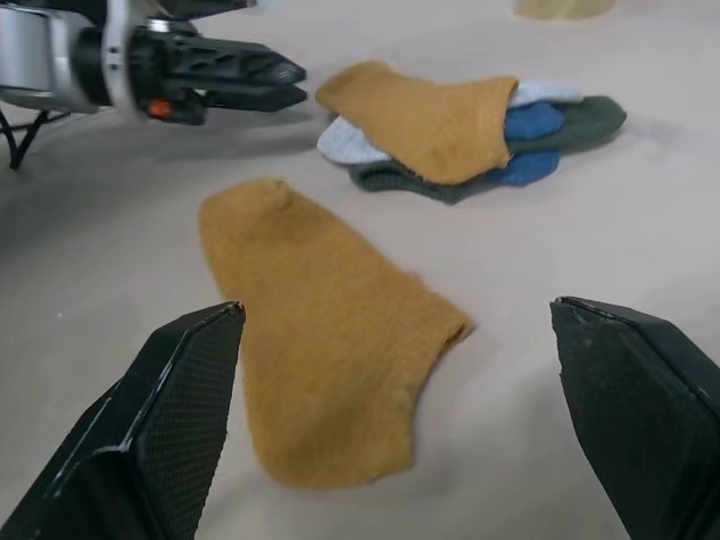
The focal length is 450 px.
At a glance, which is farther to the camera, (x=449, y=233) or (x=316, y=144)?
(x=316, y=144)

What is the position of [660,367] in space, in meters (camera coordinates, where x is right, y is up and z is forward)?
(0.045, -0.015, 0.067)

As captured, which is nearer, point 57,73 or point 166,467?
point 166,467

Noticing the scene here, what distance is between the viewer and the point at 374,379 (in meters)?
0.161

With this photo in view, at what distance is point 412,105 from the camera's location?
27.5 cm

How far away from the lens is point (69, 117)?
40.2 centimetres

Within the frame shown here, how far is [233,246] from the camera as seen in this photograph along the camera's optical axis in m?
0.218

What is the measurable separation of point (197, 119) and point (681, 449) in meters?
0.300

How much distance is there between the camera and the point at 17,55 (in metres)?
0.259

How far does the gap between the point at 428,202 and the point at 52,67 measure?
0.777ft

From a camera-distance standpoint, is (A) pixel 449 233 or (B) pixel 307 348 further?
(A) pixel 449 233

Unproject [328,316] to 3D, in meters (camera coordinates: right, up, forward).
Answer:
(-0.013, -0.019, 0.187)

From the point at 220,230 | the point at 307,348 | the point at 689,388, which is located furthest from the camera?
the point at 220,230

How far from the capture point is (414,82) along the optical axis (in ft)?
0.969

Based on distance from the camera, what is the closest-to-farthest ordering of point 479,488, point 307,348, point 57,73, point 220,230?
point 479,488
point 307,348
point 220,230
point 57,73

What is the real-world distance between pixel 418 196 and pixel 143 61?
180 mm

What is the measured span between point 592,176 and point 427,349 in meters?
0.158

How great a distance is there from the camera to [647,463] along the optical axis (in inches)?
2.65

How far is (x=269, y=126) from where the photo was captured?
34.7cm

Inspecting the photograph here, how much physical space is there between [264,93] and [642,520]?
27.9 centimetres

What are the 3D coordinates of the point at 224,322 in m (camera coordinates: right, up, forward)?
(-0.028, -0.011, 0.092)

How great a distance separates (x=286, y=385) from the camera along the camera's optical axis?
0.541 feet

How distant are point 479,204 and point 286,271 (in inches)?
4.40
